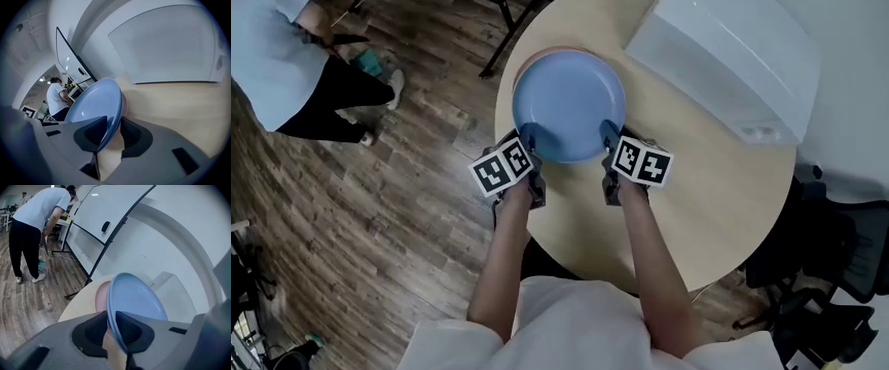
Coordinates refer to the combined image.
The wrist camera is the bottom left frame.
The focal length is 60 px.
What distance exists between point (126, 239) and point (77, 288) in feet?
3.471

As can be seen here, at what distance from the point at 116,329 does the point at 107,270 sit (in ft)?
2.967

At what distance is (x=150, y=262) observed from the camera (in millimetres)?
651

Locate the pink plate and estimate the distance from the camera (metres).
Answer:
[100,298], 0.196 metres

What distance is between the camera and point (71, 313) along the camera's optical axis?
116 millimetres

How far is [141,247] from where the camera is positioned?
67.2 centimetres

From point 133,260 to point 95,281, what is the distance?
0.630 m

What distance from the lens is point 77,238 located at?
1.260m

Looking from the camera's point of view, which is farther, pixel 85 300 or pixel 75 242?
pixel 75 242

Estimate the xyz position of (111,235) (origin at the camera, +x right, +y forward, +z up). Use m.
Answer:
(-0.029, 0.493, 0.379)

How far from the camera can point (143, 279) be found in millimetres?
713

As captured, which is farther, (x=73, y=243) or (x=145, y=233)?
(x=73, y=243)

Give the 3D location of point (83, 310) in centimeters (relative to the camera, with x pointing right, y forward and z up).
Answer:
(-8.6, 14.0, -8.9)

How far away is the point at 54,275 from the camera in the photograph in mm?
788

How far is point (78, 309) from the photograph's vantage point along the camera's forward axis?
13.3cm

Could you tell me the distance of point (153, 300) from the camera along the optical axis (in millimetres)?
207

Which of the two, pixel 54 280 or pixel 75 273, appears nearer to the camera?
pixel 54 280

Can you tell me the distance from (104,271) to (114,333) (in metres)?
0.941
